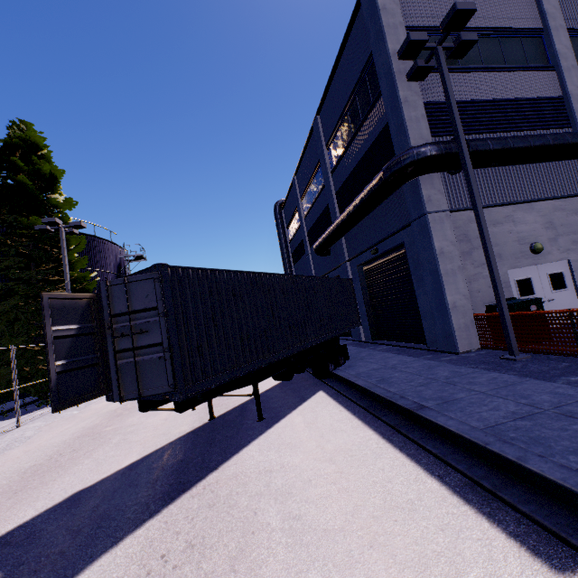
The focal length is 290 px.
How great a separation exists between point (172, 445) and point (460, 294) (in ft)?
32.9

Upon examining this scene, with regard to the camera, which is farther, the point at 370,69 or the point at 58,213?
the point at 58,213

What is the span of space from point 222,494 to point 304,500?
133 centimetres

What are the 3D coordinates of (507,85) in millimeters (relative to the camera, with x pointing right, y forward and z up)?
(9115, 12078, 8511)

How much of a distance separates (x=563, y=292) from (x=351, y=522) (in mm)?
13150

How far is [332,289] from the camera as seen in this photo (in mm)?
12164

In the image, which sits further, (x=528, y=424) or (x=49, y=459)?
(x=49, y=459)

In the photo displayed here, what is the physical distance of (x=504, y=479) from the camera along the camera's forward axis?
3.46 metres

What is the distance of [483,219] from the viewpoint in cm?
860

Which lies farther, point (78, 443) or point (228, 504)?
point (78, 443)

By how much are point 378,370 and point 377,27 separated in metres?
13.1

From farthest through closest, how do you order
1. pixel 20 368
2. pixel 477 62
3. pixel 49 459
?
pixel 20 368 > pixel 477 62 > pixel 49 459

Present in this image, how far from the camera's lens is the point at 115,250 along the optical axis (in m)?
27.7

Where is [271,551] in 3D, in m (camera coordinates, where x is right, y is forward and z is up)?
(-0.19, 3.11, -2.82)

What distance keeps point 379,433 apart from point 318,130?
19.1 metres

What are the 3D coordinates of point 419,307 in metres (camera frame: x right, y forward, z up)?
(5.41, 11.98, -0.77)

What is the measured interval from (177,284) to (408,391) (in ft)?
18.2

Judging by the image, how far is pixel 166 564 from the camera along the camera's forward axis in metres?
3.19

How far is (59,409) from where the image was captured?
5051 mm

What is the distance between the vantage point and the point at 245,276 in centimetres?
726

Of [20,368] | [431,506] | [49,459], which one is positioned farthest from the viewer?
[20,368]

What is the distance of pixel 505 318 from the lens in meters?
8.30

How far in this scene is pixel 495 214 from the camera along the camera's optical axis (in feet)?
36.6
